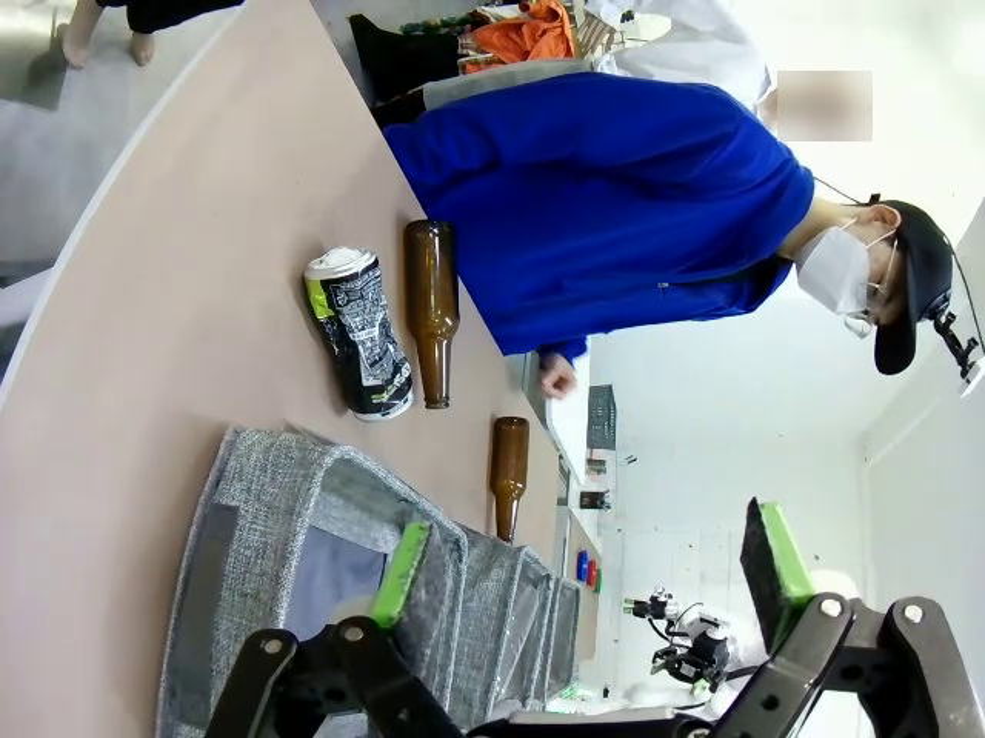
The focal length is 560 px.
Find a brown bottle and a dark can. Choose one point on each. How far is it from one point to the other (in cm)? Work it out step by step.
Brown bottle: pixel (428, 239), depth ≈ 54.0 cm
Dark can: pixel (343, 280), depth ≈ 38.0 cm
Difference in the image plane ≈ 8.0 cm
Depth difference = 54.0 - 38.0 = 16.0 cm
Total distance = √(difference in the image plane² + depth difference²) = √(8.0² + 16.0²) = 17.9 cm
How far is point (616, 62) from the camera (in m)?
1.130
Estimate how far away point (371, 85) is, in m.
1.908
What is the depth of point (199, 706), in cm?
23.2
